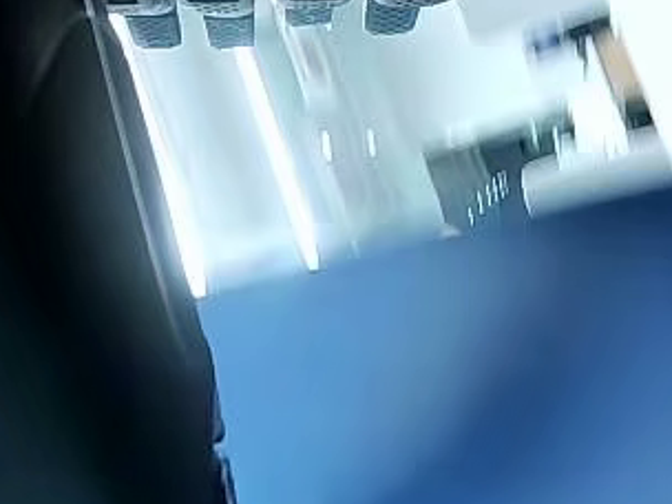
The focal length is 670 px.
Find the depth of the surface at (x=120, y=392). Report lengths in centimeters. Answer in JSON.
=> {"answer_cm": 6.3}
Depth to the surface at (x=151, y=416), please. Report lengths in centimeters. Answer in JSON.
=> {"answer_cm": 6.8}
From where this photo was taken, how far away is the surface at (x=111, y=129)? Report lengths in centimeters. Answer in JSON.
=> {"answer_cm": 6.2}
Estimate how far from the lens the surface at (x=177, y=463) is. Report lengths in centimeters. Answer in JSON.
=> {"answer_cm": 7.4}
